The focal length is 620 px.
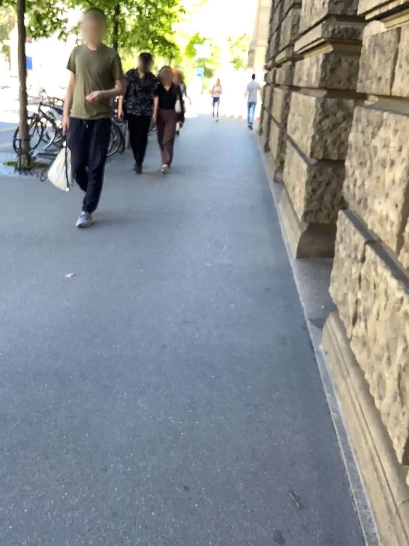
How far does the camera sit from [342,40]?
170 inches

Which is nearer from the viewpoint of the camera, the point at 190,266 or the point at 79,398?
the point at 79,398

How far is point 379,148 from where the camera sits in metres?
2.34

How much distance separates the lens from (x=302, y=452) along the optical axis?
7.82ft

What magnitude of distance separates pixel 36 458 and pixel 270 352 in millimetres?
1398

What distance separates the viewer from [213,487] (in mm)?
2153

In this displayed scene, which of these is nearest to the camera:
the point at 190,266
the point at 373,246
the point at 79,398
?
the point at 373,246

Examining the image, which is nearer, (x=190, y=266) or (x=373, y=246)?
(x=373, y=246)

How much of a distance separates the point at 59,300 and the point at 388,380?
231 centimetres

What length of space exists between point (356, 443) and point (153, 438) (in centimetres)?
77

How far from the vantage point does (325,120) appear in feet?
15.4

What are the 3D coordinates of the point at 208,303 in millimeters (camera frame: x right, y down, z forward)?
(22, 190, 3837)

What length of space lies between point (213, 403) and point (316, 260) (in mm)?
2417

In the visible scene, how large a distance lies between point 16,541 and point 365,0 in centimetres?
239

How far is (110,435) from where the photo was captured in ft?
7.89

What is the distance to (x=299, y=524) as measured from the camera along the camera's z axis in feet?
6.58

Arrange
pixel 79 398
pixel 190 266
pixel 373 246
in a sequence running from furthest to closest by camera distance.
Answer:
pixel 190 266
pixel 79 398
pixel 373 246

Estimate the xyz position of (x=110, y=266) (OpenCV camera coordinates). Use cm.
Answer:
(-69, -5, 450)

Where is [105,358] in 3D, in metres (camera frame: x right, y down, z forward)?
(-0.49, 0.42, 3.04)

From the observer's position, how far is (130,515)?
6.51 feet

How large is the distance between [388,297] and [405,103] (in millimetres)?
659

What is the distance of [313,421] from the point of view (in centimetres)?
260

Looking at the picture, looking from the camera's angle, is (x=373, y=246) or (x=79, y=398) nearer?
(x=373, y=246)
